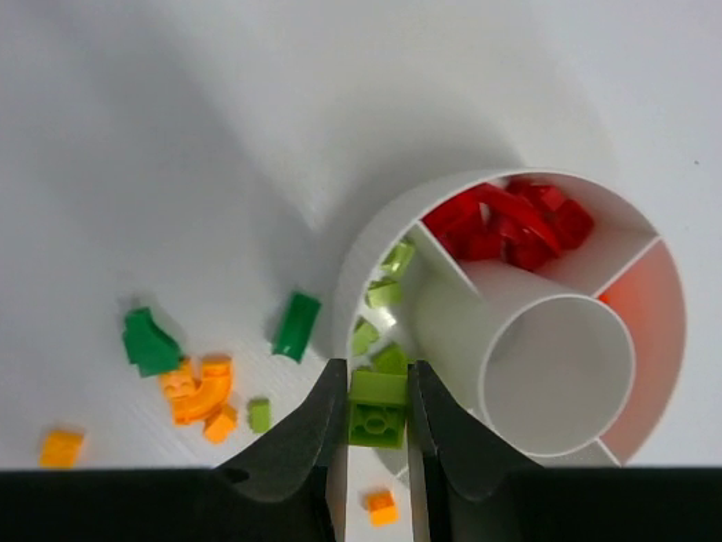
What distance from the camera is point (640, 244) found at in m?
0.215

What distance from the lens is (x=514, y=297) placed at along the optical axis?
0.642ft

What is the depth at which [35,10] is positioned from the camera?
249 mm

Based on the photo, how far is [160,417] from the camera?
0.951 feet

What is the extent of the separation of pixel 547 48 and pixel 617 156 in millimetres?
73

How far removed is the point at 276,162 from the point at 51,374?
15.6cm

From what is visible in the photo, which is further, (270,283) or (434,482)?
(270,283)

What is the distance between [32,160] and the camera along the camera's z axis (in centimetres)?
25.9

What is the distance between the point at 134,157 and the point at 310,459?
8.97 inches

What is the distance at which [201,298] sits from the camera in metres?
0.282

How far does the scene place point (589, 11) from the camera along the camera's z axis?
288mm

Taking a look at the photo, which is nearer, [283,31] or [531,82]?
[283,31]

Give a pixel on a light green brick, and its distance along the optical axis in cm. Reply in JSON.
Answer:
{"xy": [379, 408], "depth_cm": 14.1}

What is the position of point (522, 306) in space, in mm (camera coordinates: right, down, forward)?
(56, 12, 185)

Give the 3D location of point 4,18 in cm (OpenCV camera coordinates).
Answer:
(-15.6, -11.1, 24.8)

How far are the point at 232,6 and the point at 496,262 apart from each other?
17.3 centimetres

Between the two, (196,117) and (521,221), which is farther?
(196,117)

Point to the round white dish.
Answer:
(353, 276)

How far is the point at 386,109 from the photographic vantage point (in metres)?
0.280
